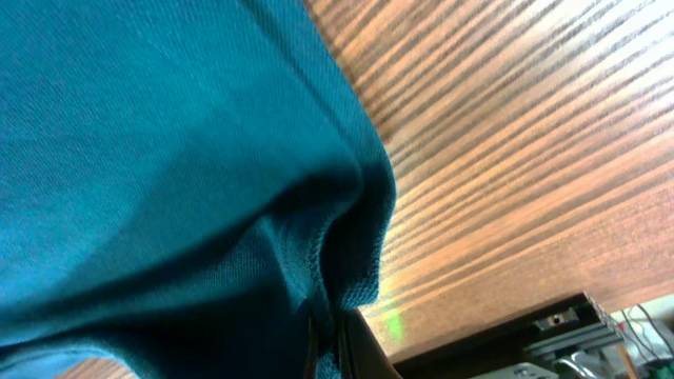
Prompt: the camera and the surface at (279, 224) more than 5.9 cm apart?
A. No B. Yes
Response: B. Yes

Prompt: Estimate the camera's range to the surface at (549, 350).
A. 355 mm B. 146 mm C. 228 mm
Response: C. 228 mm

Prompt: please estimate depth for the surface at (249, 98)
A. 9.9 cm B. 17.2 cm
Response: A. 9.9 cm

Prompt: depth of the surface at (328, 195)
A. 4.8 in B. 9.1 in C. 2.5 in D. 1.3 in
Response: A. 4.8 in

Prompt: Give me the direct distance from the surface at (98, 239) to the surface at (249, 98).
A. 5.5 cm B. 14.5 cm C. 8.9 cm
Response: C. 8.9 cm

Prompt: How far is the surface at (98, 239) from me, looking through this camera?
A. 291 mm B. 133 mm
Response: B. 133 mm

